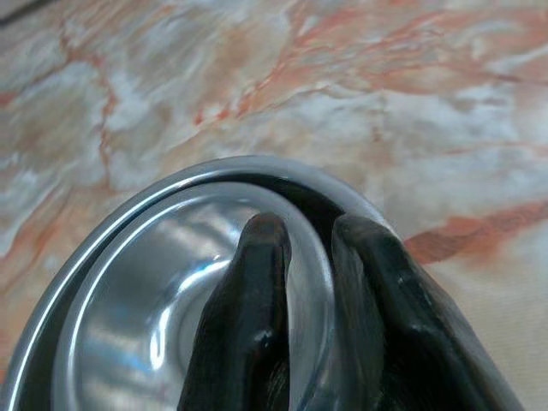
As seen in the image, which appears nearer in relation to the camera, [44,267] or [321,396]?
[321,396]

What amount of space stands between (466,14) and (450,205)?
158mm

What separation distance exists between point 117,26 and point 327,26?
0.361 m

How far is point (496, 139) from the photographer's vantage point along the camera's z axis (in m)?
0.170

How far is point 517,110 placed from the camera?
0.574 ft

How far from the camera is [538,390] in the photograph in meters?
0.111

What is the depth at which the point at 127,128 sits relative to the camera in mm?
313

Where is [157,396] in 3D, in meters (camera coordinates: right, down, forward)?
(-0.044, 0.074, 0.132)

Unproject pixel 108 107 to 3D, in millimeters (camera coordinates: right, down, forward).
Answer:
(-169, -102, 353)

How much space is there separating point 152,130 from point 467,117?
0.780 feet

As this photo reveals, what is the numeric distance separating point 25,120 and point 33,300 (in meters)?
0.292

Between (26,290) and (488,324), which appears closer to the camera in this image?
(488,324)

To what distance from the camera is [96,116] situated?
352 millimetres

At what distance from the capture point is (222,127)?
0.260 m

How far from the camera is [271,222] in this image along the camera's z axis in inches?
3.68

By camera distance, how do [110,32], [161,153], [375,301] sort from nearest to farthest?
[375,301]
[161,153]
[110,32]

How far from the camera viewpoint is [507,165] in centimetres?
16.0

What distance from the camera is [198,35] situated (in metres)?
0.371

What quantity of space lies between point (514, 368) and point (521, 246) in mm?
49

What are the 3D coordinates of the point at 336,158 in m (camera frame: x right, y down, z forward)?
(0.038, -0.027, 0.199)

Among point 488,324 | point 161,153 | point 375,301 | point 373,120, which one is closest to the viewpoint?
point 375,301

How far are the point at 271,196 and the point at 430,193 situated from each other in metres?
0.080

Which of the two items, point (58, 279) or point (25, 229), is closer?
point (58, 279)
